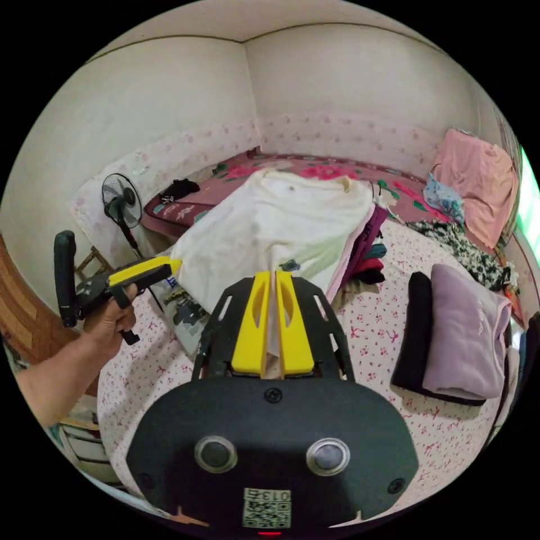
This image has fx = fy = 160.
Can you tell how far pixel x=275, y=140 is from the camera? Give it in feet. Roughly is fine. Leave out the unit.
6

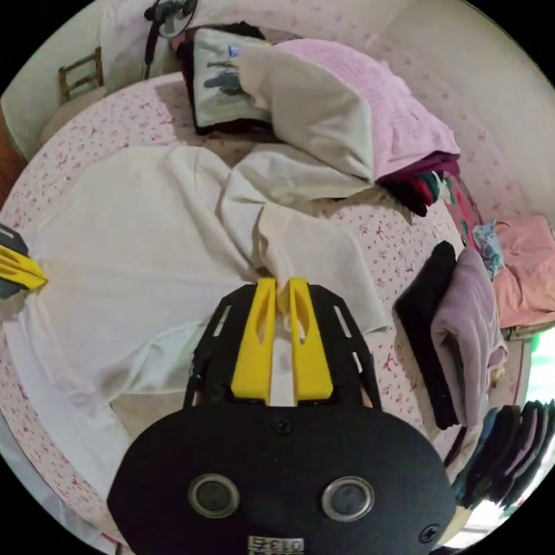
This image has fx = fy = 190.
Can you tell how far pixel x=263, y=131 is from the camera? Give it in feet. Roughly is fine. Leave out the unit.
1

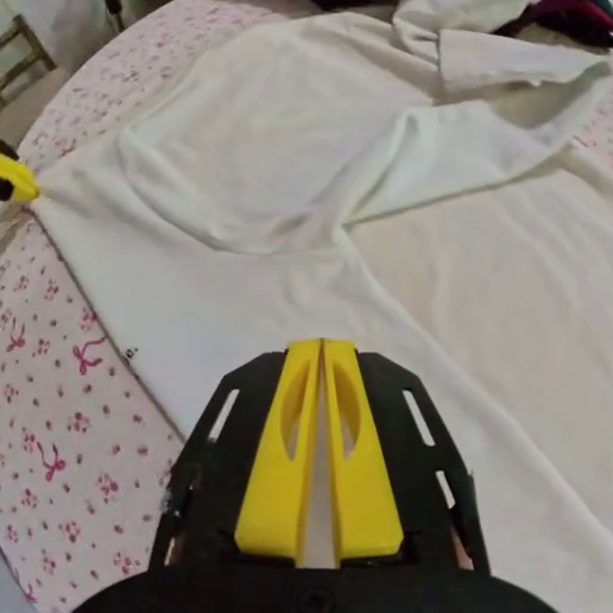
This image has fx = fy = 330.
Can you tell how far pixel x=418, y=94 is from the camera? Give it in feet. Roughly is fine. Leave out the unit.
1

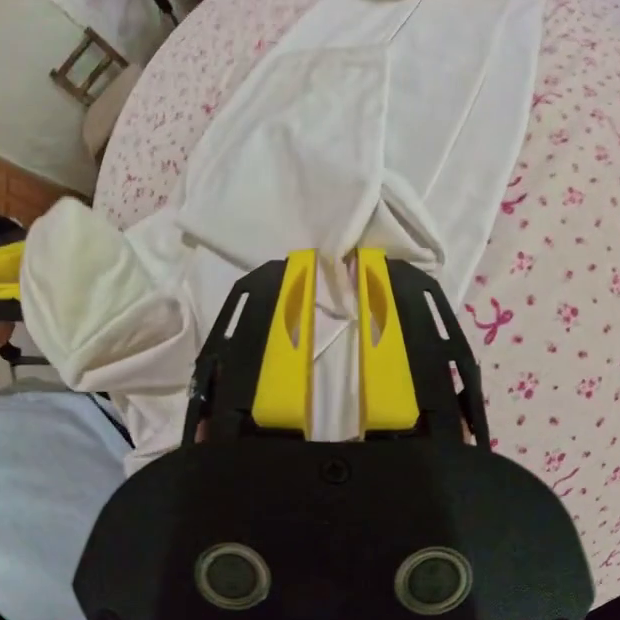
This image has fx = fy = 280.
Can you tell how far pixel x=109, y=104 is from the camera? Give it in feet. Roughly is fine. Leave out the unit.
3

